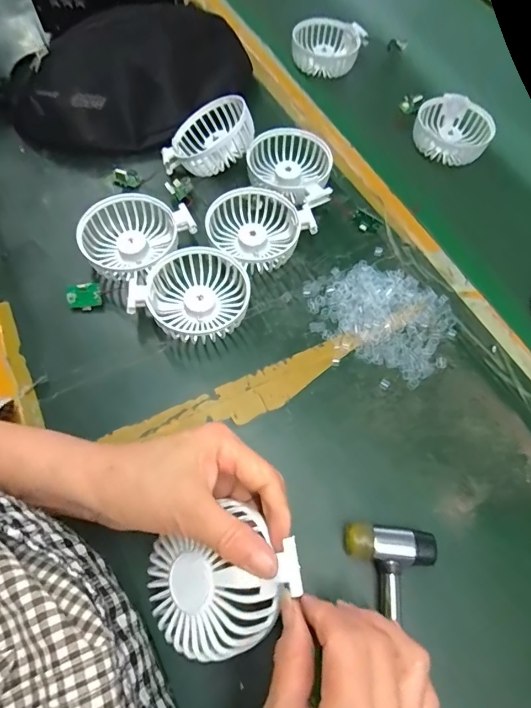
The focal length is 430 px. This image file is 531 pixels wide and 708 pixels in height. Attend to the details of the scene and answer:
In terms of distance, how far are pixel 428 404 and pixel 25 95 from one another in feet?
1.735

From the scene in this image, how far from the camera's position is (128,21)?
441 mm

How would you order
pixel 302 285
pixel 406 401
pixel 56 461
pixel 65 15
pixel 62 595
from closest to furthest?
pixel 62 595, pixel 56 461, pixel 406 401, pixel 302 285, pixel 65 15

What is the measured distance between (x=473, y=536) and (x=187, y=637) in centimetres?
21.7

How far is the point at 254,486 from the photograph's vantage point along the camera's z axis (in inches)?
10.04

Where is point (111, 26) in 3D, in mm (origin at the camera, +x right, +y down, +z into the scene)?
(-159, -339, 440)

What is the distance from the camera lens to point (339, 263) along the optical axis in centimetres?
42.6

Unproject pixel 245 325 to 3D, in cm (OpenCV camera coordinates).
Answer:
(-1.8, -2.7, 39.1)

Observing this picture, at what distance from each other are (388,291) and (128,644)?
327 mm

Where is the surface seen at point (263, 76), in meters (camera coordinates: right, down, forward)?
(-0.003, -0.362, 0.556)

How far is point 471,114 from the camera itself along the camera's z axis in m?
0.514

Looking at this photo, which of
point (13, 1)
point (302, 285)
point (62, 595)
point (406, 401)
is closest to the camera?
point (62, 595)

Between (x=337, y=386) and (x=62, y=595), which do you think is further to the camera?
(x=337, y=386)

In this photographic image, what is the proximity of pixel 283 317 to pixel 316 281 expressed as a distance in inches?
2.00

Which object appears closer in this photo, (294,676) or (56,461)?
(294,676)

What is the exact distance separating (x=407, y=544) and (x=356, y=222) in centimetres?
30.7

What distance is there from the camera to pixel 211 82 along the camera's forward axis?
49.0 cm

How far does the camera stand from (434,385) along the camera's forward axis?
37.0 centimetres

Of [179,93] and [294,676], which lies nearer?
[294,676]

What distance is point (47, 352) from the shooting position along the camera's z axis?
37.0 cm

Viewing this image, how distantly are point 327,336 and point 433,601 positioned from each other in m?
0.223

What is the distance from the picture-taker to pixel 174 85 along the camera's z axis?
1.541 feet

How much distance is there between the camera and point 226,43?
20.09 inches
